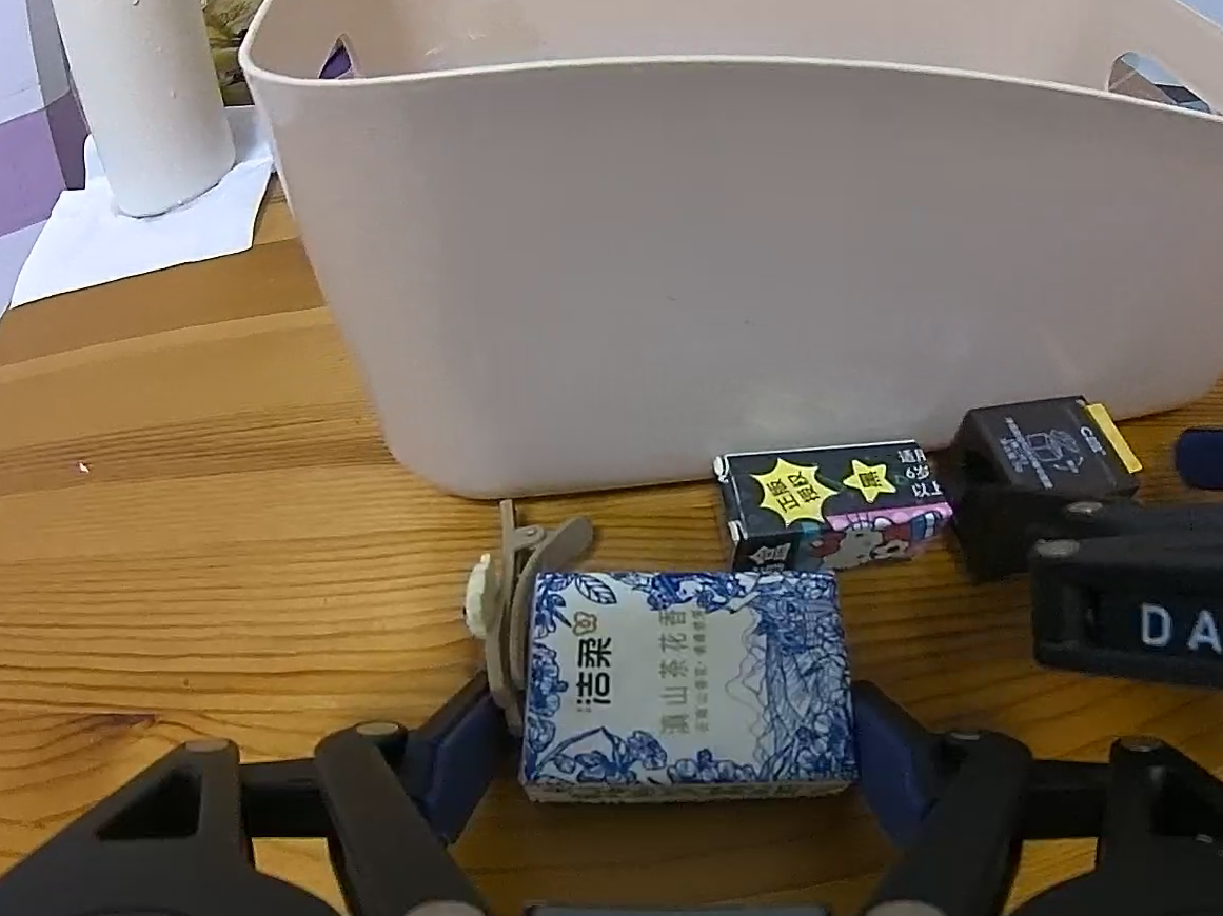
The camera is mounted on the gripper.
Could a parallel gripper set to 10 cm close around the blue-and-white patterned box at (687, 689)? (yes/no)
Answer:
Yes
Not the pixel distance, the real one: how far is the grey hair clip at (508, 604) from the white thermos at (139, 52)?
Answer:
I'd say 28.7 cm.
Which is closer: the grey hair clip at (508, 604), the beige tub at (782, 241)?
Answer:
Should be the beige tub.
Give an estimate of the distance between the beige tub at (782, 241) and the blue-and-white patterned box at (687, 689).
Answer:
Just about 8.3 cm.
